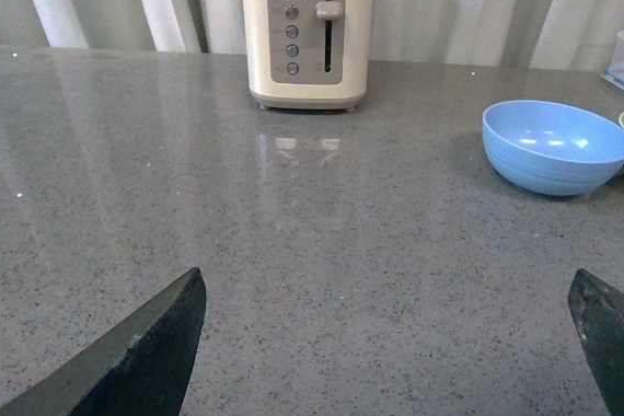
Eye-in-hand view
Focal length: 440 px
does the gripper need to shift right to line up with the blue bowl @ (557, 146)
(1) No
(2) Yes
2
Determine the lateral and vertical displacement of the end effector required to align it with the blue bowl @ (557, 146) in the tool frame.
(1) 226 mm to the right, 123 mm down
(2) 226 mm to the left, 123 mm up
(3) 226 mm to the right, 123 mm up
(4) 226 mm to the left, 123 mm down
1
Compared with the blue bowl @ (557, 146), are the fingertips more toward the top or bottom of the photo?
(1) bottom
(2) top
1
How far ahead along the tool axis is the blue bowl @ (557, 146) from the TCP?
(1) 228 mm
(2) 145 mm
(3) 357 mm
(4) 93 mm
3
